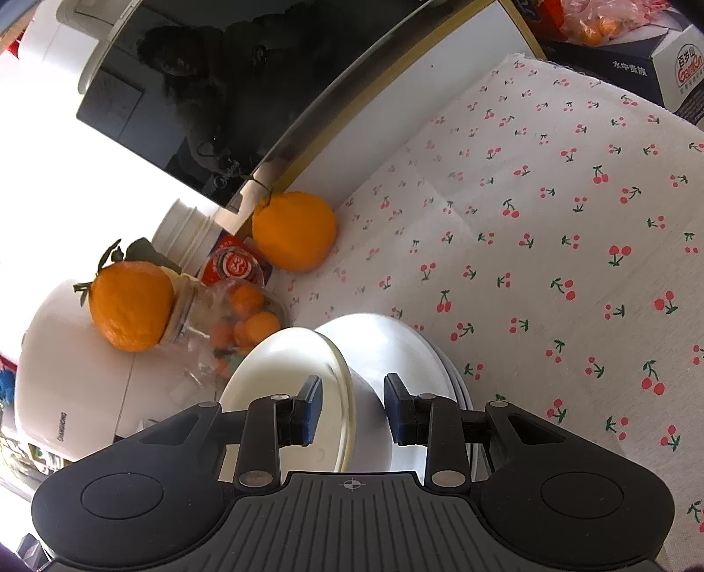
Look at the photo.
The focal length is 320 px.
1. how far the surface at 338,376 from the surface at 71,265
522 mm.
2. what depth is the surface at 71,265 at
379 mm.
3. Depth of the surface at 554,135 from the viewer?
210 mm.
4. Depth ordering question: the surface at 338,376 in front of the surface at 398,301 relative to the camera? Reply YES or NO.
YES.
